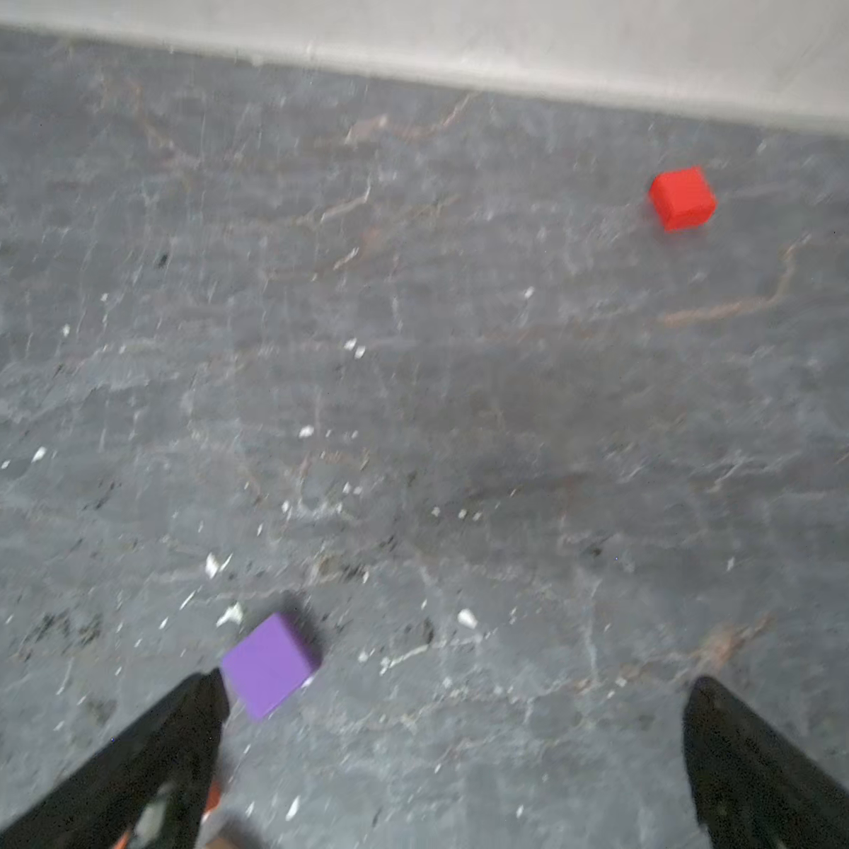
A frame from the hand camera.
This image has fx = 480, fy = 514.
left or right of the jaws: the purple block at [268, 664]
left

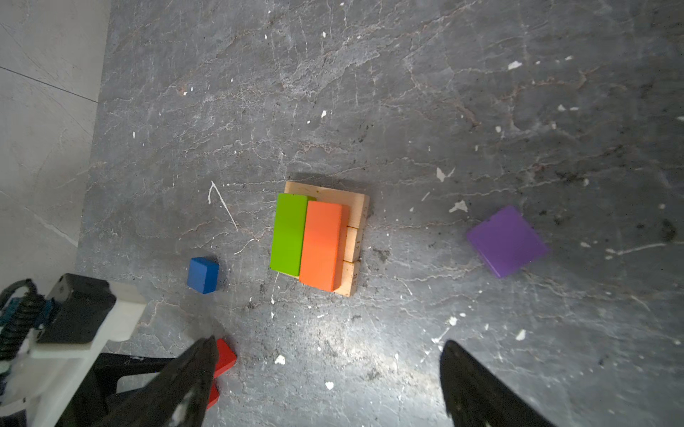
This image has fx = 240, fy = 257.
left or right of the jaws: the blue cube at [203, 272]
left

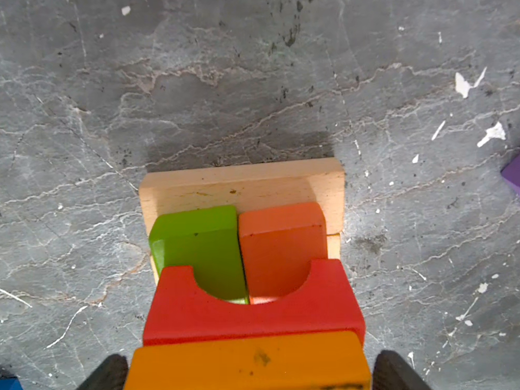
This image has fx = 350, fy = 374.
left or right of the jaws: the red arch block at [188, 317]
left

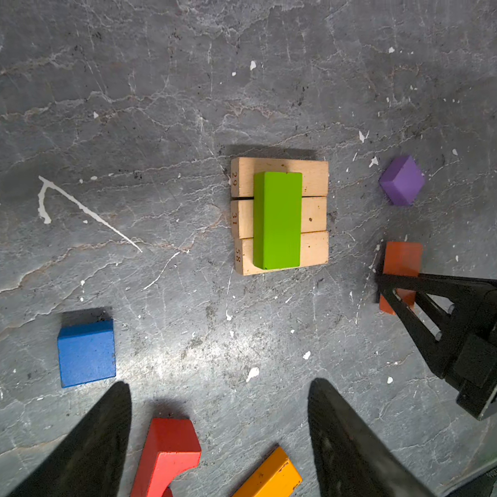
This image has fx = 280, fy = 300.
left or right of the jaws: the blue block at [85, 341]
left

